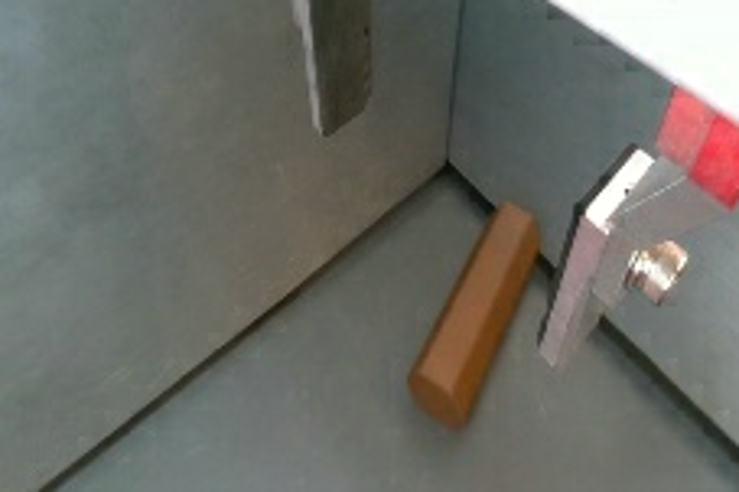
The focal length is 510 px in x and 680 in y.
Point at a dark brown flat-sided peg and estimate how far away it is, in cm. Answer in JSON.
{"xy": [447, 379], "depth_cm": 24.1}
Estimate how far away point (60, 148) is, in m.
0.234
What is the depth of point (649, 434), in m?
0.260
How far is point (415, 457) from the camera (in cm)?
25.5
